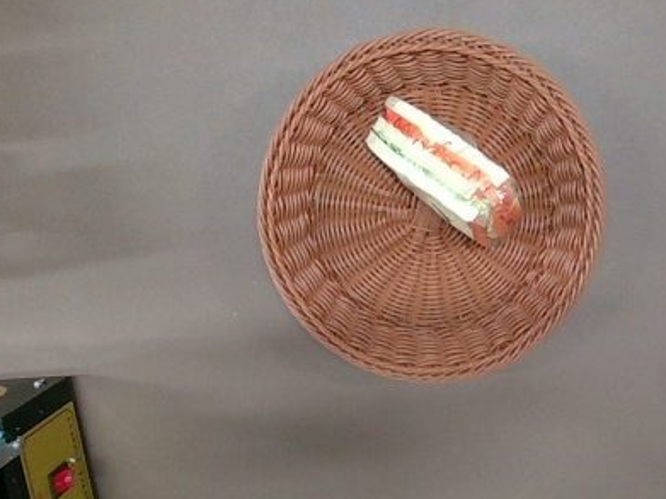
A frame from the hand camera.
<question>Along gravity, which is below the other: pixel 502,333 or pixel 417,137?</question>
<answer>Pixel 502,333.</answer>
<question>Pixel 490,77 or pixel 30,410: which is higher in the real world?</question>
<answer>Pixel 30,410.</answer>
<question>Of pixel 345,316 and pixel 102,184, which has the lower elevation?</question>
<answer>Pixel 102,184.</answer>
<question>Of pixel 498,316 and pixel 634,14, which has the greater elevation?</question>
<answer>Pixel 498,316.</answer>
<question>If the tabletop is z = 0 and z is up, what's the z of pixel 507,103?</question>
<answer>2.4 cm.</answer>
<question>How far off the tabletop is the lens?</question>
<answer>62.4 cm.</answer>
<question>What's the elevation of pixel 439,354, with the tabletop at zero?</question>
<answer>3.9 cm.</answer>
